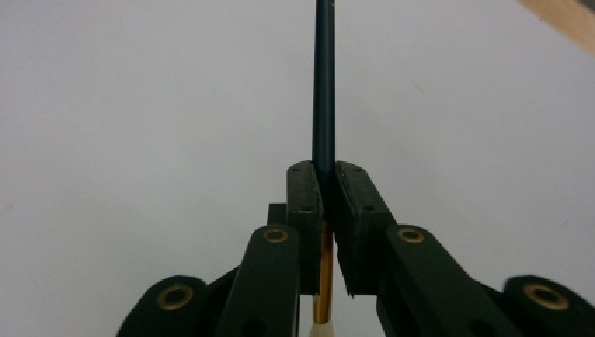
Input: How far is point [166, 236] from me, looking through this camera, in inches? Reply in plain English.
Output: It's 7.4 inches away.
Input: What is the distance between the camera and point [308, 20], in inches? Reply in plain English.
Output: 10.1 inches.
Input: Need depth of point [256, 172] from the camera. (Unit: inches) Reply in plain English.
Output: Roughly 8.3 inches from the viewpoint.
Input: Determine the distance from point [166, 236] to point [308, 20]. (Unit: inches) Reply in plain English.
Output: Roughly 8.0 inches.
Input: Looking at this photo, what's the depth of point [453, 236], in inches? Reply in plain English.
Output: It's 8.6 inches away.
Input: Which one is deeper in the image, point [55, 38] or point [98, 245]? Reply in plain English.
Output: Point [55, 38], by depth.
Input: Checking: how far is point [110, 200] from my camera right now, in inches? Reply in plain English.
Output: Roughly 7.5 inches.
